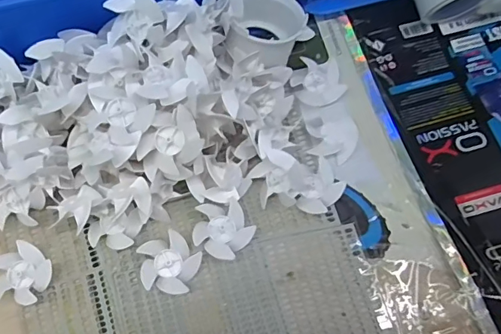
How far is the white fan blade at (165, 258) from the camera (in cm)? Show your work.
Opposite edges: (137, 253), (202, 253)
Real span ≈ 4.2 cm
Span in pixels = 202 − 137 = 65 px
Focal length ≈ 460 px
Depth = focal length × real span / span in pixels = 460 × 4.2 / 65 = 29.7 cm
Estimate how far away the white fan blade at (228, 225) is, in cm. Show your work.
Opposite edges: (193, 230), (256, 229)
Real span ≈ 4.2 cm
Span in pixels = √((256 − 193)² + (230 − 229)²) = 63 px
Depth = focal length × real span / span in pixels = 460 × 4.2 / 63 = 30.7 cm
